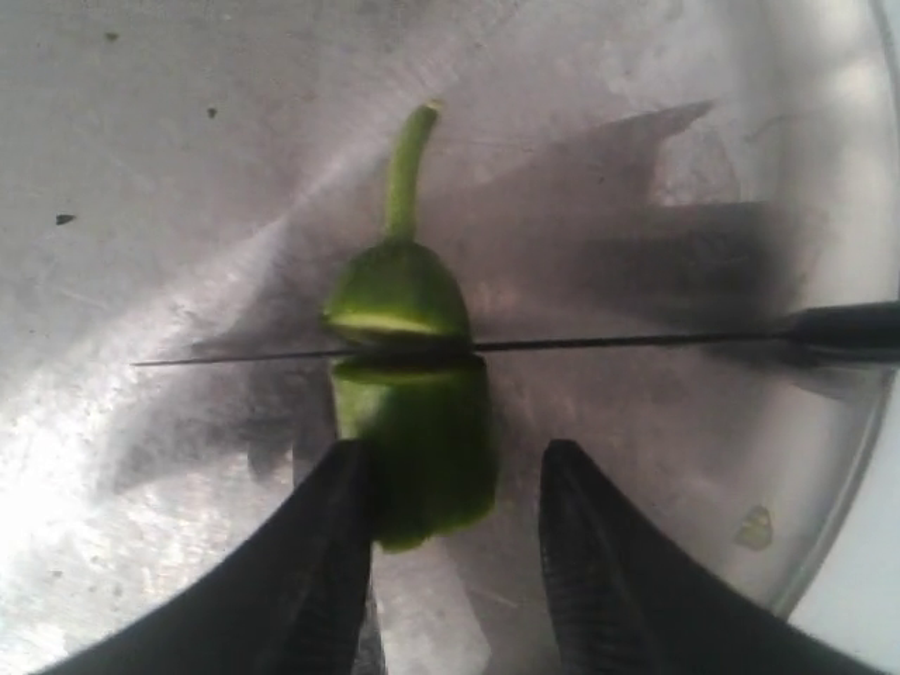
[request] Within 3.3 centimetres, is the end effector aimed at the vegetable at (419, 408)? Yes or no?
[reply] Yes
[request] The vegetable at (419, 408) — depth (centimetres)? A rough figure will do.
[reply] Around 11 centimetres
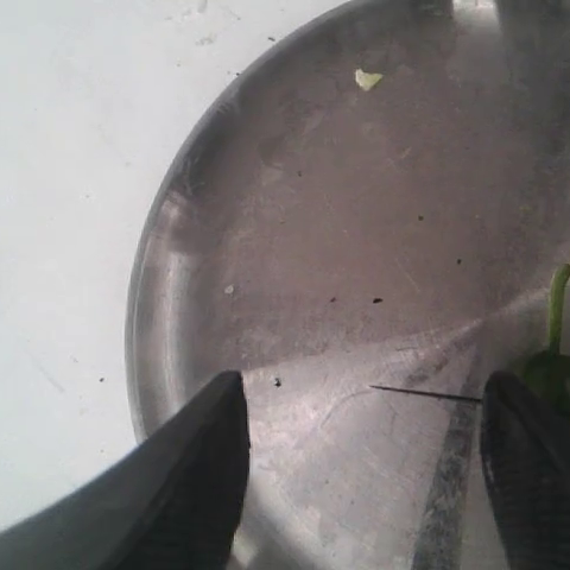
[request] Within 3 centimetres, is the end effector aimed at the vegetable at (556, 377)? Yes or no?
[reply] No
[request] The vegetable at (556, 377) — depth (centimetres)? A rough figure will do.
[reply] Around 19 centimetres
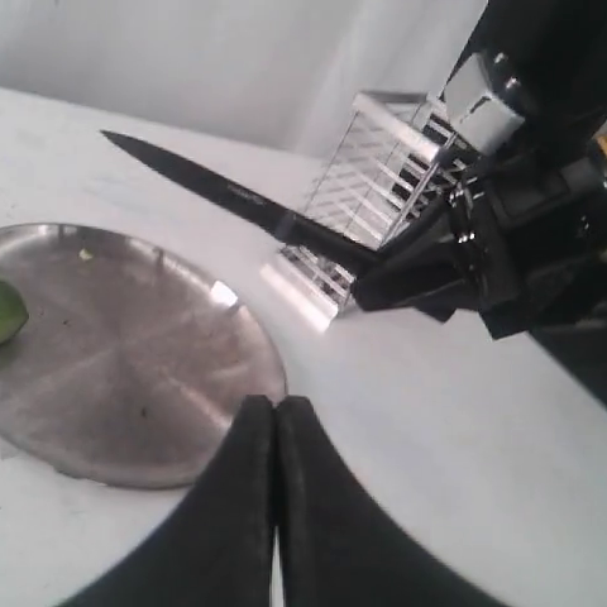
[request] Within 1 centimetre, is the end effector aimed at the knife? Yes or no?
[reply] No
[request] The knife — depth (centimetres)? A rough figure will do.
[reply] Around 39 centimetres
